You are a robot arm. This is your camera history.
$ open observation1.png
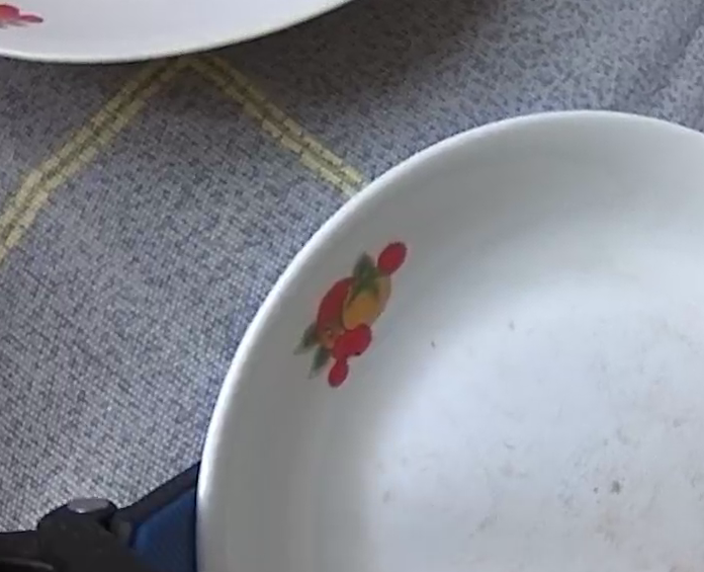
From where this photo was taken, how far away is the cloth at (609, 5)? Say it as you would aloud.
twenty centimetres

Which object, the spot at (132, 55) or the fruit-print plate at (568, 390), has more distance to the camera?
the fruit-print plate at (568, 390)

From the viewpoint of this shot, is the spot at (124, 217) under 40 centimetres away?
yes

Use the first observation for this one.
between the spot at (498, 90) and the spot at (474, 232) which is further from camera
the spot at (498, 90)

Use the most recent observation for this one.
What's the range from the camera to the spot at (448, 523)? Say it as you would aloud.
fifteen centimetres

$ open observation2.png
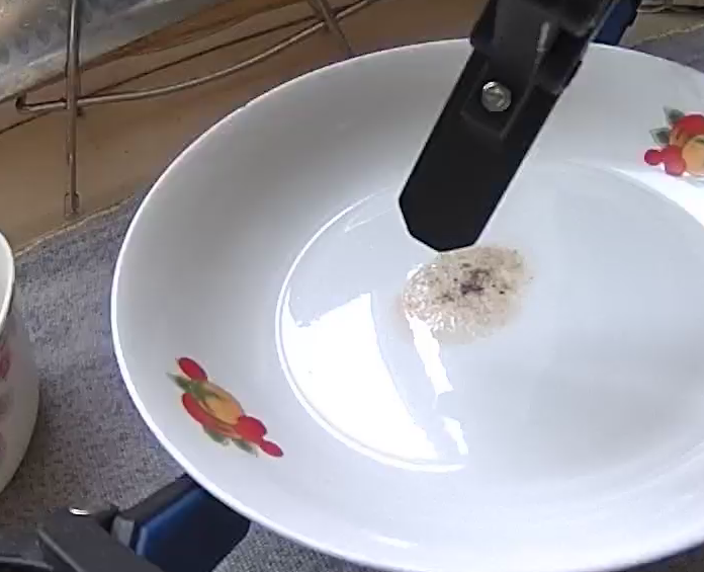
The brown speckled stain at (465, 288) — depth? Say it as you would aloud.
eighteen centimetres

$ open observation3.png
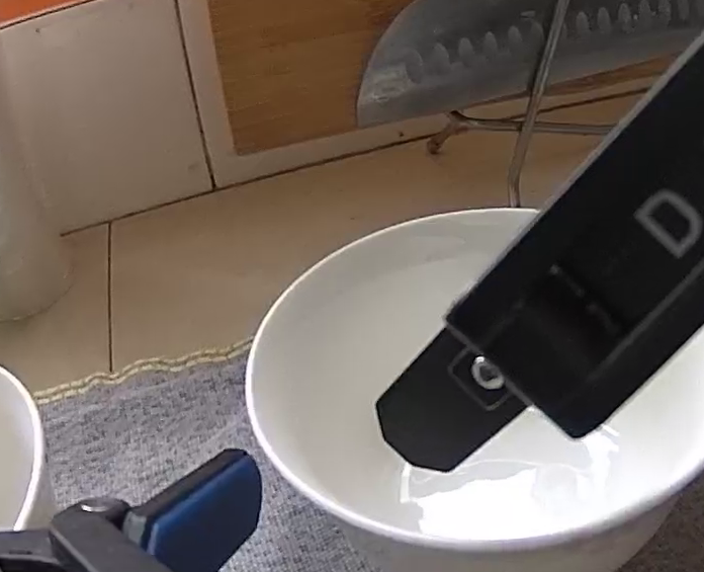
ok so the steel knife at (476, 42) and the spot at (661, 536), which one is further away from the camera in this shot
the steel knife at (476, 42)

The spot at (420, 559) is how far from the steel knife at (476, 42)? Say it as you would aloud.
twenty centimetres

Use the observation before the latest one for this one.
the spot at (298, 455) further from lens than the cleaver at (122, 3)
no

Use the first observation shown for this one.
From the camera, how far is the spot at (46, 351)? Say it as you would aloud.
fifteen centimetres

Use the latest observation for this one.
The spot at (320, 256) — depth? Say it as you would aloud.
thirty centimetres

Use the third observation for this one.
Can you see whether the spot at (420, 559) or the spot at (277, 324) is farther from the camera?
the spot at (277, 324)

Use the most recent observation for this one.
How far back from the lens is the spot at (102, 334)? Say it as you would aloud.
twenty-eight centimetres

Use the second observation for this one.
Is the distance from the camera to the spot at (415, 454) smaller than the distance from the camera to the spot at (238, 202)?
yes

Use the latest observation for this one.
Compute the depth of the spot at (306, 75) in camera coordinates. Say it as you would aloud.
twenty-six centimetres

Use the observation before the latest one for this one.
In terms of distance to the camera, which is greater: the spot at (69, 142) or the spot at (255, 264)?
the spot at (69, 142)

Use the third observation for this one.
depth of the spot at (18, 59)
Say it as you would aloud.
thirty-one centimetres

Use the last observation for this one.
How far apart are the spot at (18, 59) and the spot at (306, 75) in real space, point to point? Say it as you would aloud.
fifteen centimetres

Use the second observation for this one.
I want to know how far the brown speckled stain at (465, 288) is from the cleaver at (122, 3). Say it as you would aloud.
twenty centimetres

